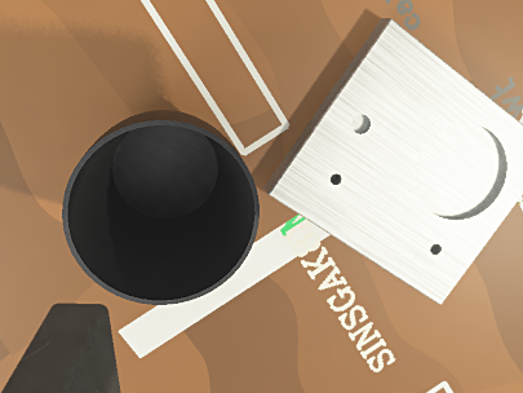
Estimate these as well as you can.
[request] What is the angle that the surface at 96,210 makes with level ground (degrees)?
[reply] 83
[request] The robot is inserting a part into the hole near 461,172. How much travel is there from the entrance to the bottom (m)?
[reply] 0.004
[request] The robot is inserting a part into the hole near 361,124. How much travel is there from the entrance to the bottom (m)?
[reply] 0.003
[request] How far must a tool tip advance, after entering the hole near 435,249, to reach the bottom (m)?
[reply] 0.005
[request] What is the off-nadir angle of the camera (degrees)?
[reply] 17
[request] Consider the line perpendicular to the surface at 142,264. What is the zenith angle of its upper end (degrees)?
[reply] 86
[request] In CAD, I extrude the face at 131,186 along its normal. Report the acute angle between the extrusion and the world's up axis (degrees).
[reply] 0
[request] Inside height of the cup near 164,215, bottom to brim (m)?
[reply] 0.055
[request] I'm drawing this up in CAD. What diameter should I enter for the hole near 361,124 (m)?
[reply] 0.007
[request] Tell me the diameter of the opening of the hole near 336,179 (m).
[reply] 0.004
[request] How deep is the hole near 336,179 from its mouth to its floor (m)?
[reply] 0.007
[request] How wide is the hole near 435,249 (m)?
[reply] 0.005
